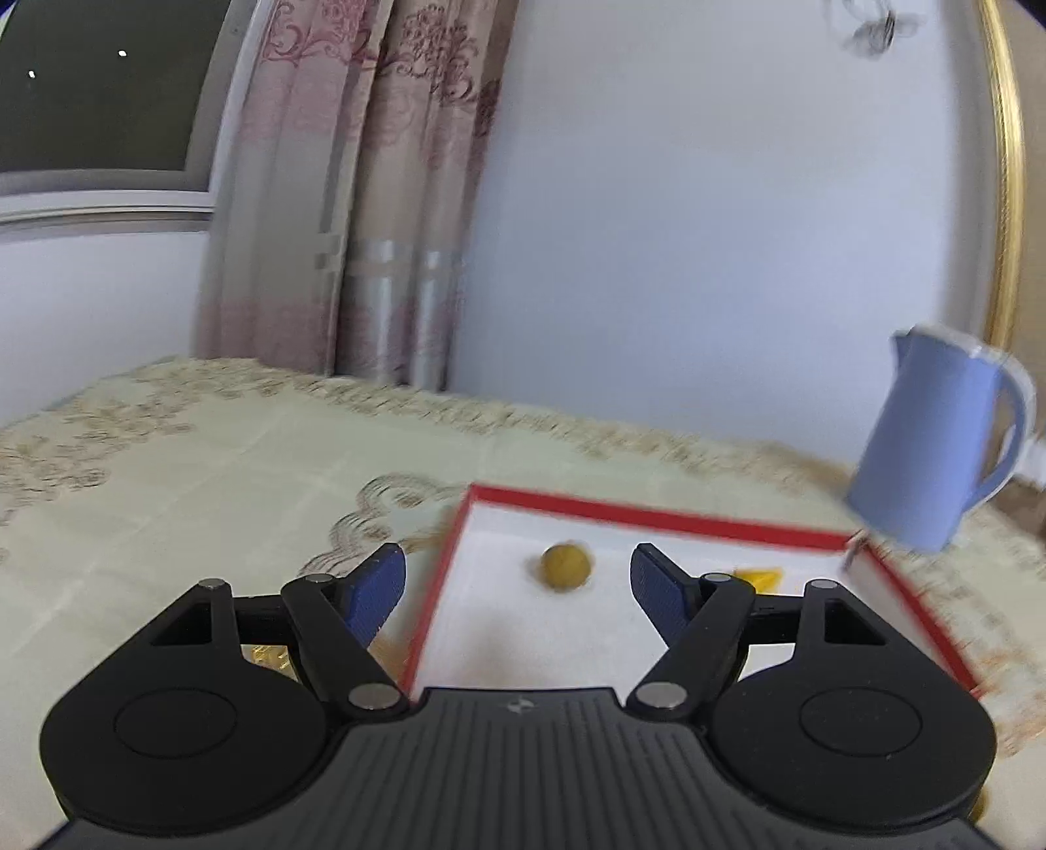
The round yellow-brown fruit is how far from the camera? Answer in a sentence.
I'd estimate 27.0 cm.
Exceeds 1.7 cm in width: the round yellow-brown fruit?
yes
